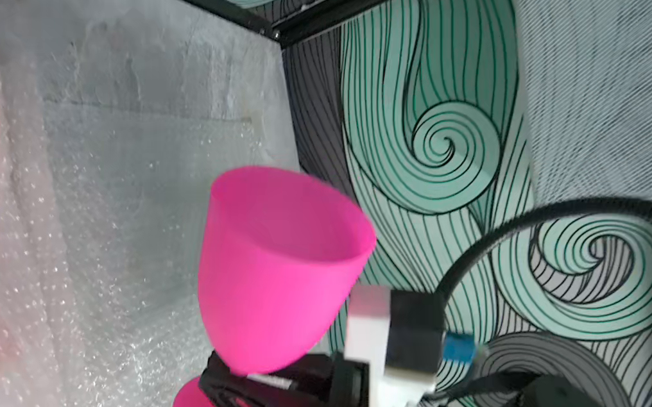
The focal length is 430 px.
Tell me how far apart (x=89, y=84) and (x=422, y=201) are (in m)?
0.478

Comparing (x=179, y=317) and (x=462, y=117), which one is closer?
(x=179, y=317)

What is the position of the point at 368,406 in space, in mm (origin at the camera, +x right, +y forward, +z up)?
(23, 255, -112)

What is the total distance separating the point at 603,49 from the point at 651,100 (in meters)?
0.063

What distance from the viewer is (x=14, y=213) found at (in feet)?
0.654

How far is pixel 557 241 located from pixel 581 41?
0.219m

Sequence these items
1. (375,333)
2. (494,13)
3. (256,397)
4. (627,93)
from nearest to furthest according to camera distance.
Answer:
1. (375,333)
2. (256,397)
3. (627,93)
4. (494,13)

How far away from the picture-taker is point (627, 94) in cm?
51.6

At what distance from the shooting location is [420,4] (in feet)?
2.133

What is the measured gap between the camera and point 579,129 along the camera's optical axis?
53.1 cm

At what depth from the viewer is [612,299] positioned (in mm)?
608

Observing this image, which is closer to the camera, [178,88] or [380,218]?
[178,88]

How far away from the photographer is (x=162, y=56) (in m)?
0.420

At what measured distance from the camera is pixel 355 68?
2.259ft

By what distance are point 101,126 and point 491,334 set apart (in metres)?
0.571

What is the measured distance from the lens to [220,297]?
21.2 centimetres

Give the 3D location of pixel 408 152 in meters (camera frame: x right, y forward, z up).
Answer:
(0.106, 0.674, 0.062)

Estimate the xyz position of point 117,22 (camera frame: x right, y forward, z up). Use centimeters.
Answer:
(-18.6, 37.1, 15.0)

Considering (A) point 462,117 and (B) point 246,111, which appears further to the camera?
(A) point 462,117

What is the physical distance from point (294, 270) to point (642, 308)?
1.830 ft

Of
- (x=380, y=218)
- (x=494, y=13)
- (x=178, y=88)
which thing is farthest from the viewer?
(x=380, y=218)

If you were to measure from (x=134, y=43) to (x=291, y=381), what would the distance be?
12.28 inches

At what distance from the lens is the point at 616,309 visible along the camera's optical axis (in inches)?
23.92
